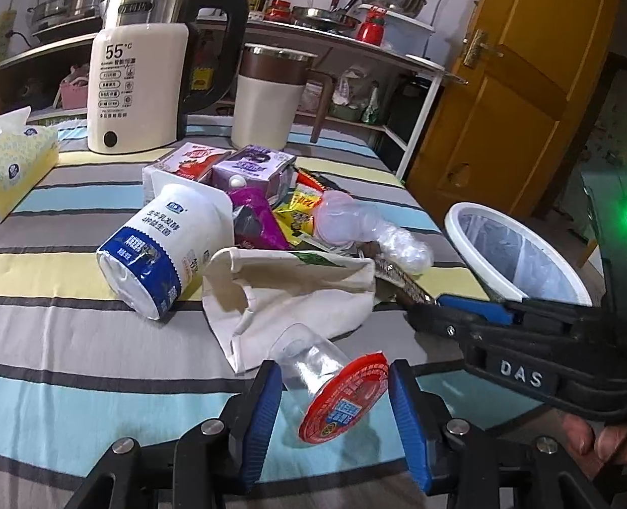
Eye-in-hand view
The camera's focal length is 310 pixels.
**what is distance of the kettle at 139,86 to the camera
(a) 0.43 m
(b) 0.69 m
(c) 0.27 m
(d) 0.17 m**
(c) 0.27 m

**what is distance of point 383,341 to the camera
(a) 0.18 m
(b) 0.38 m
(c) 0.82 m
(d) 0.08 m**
(a) 0.18 m

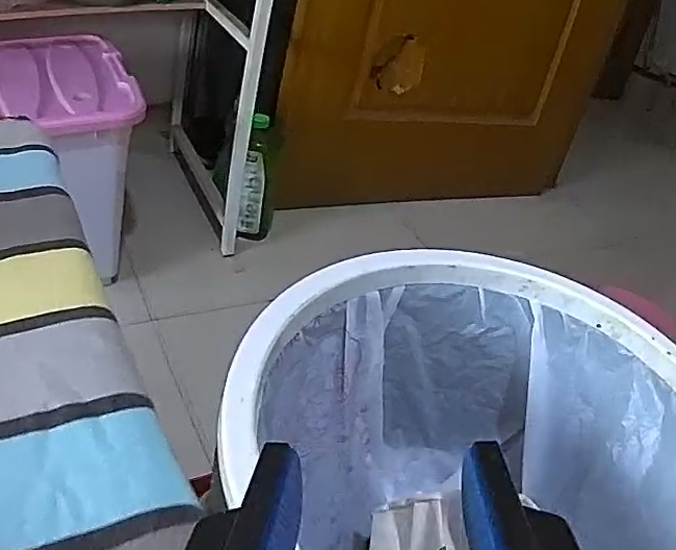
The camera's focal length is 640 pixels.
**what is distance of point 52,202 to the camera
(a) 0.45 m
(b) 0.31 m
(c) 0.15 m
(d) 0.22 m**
(b) 0.31 m

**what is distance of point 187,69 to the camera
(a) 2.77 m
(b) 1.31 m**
(b) 1.31 m

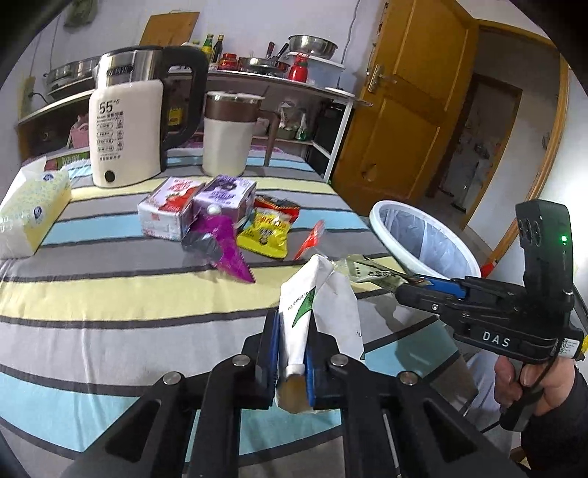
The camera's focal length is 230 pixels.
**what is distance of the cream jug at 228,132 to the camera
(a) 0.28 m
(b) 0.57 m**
(a) 0.28 m

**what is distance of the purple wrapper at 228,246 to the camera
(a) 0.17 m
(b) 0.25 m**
(a) 0.17 m

